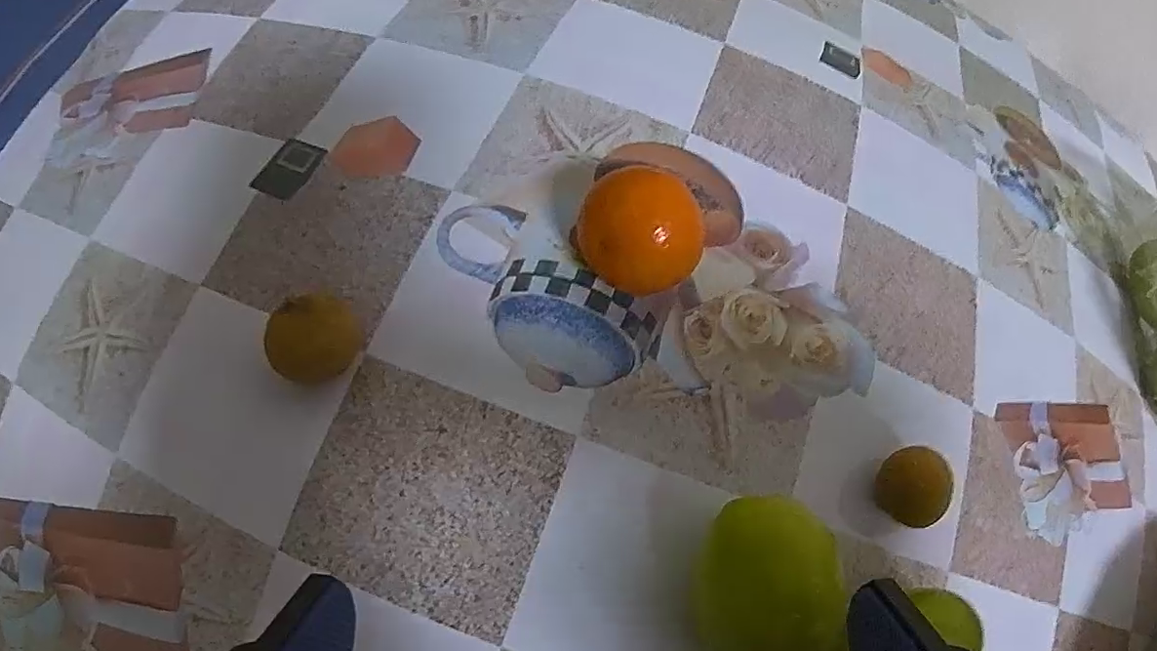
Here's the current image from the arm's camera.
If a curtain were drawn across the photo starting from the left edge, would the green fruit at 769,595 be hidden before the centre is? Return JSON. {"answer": "no"}
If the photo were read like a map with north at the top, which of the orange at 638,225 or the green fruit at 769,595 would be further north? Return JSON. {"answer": "the orange"}
